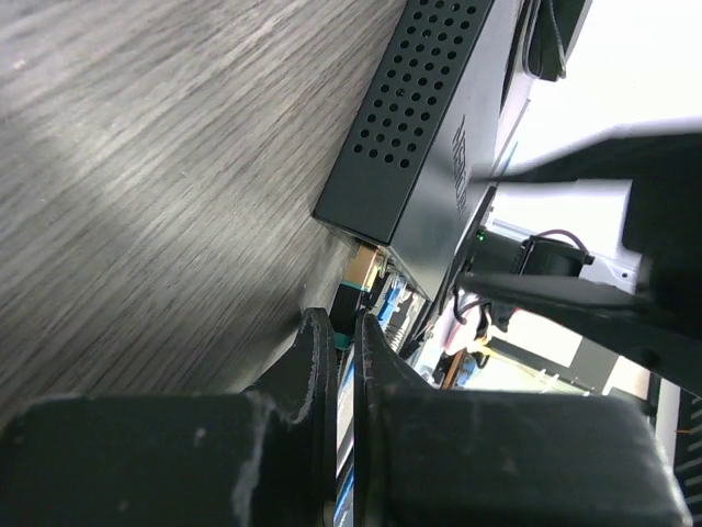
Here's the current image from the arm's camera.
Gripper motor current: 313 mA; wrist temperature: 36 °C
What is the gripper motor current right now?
313 mA
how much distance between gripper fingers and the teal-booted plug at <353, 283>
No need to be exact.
around 14 mm
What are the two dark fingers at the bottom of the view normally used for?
Gripping and holding things
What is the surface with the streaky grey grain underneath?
It is under the black metal box with the round holes.
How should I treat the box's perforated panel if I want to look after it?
Keep the holes uncovered and free of dust and liquid.
